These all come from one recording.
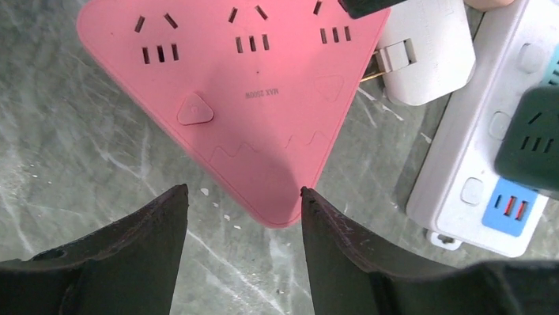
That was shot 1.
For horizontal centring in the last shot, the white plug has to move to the left.
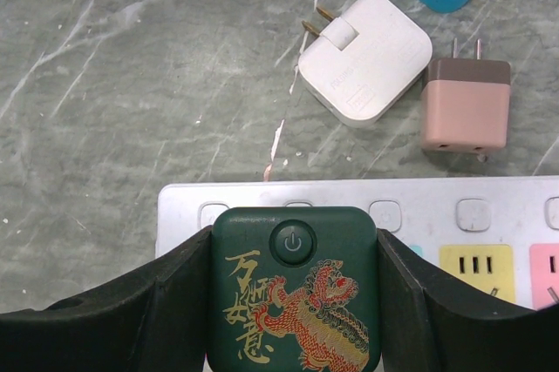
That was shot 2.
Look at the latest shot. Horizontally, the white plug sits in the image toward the right.
